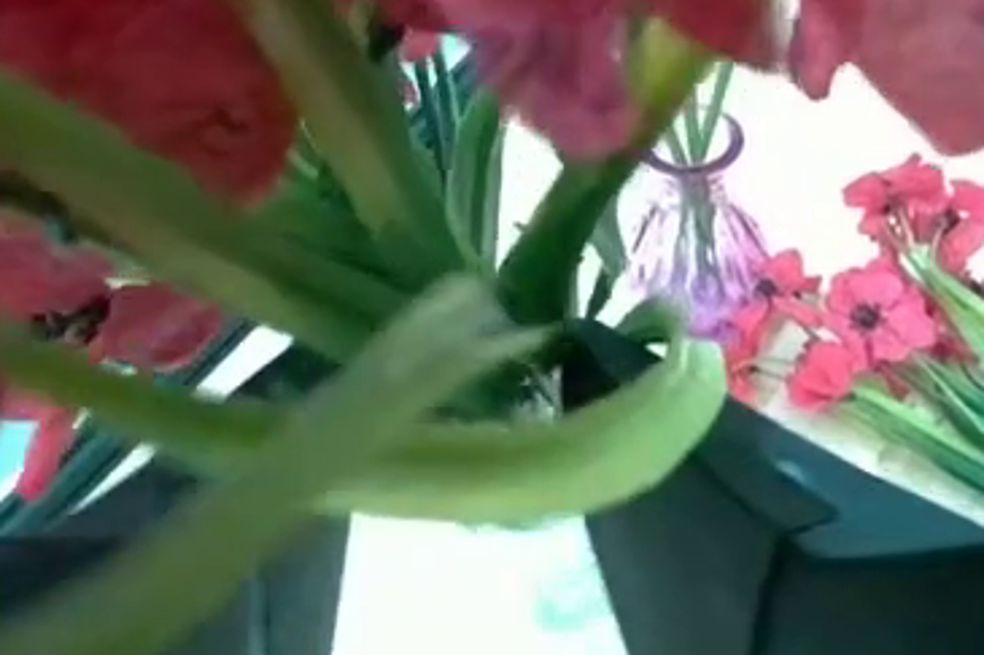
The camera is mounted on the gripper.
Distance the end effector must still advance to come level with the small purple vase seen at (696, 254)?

About 22 centimetres, forward only.

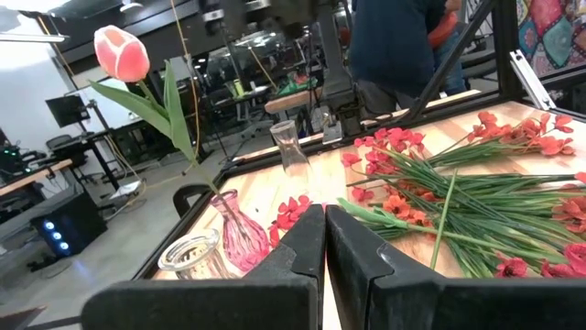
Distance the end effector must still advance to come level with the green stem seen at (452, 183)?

About 25 centimetres, forward only.

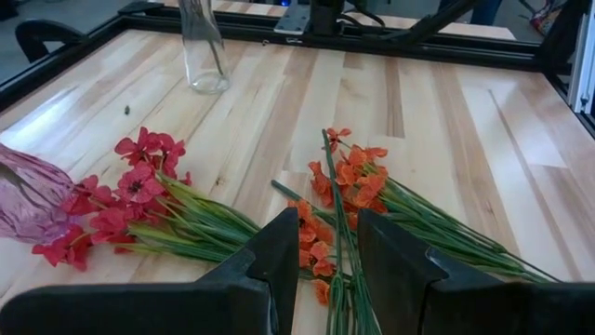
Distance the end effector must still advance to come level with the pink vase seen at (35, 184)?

About 11 centimetres, forward only.

